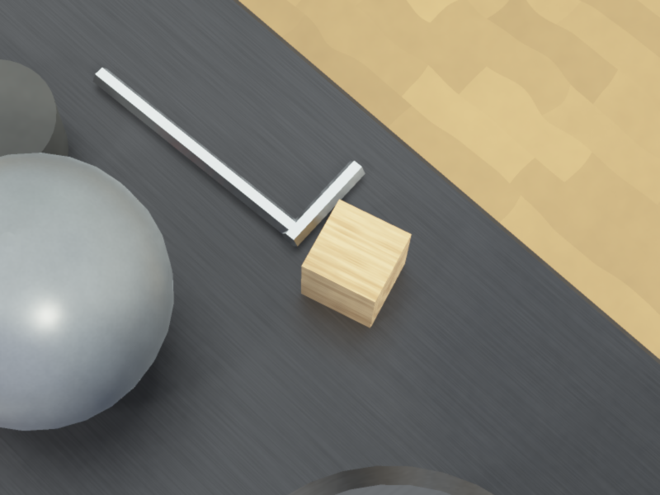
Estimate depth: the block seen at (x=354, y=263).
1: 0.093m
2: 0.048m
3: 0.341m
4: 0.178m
3
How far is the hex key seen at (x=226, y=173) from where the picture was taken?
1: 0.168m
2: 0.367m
2
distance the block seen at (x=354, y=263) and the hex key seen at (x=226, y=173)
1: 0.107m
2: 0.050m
2
